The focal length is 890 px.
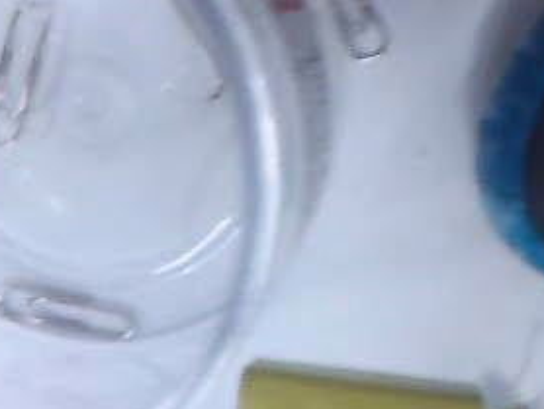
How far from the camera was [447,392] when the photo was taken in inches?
3.67

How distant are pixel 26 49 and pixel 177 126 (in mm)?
32

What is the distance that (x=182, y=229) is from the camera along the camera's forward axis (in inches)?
7.26

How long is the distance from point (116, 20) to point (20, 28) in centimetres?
1.9

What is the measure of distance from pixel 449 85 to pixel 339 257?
0.135 ft

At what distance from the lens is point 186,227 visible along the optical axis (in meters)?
0.184

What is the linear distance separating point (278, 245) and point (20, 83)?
0.060 m

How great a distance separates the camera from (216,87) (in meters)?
0.176

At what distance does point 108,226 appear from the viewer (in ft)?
0.614

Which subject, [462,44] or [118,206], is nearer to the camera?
[462,44]

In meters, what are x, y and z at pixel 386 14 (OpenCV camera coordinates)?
(0.021, -0.036, 0.165)

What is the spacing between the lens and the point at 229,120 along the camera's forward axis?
177 millimetres

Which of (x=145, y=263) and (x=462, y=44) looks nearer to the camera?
(x=462, y=44)

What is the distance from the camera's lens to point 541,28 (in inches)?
5.76

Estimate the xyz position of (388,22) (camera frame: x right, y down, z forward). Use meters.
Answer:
(0.022, -0.034, 0.166)

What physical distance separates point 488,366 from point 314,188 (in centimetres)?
5.1

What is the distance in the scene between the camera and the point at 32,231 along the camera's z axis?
190mm

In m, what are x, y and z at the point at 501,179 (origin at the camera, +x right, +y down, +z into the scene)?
(0.039, -0.004, 0.149)

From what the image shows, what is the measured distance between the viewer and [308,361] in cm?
18.6

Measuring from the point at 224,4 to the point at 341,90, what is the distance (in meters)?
0.028

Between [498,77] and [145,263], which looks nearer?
[498,77]
